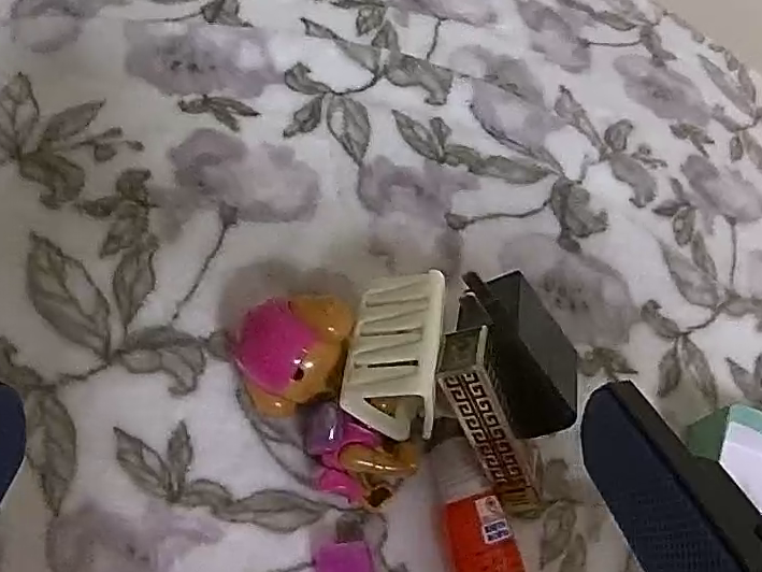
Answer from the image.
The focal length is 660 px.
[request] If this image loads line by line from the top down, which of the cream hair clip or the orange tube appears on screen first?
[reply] The cream hair clip.
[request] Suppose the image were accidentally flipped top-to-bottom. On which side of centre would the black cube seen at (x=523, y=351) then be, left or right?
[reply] Right.
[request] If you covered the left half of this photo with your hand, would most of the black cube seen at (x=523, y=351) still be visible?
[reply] Yes.
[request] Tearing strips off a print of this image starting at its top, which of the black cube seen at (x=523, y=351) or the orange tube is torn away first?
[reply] The black cube.
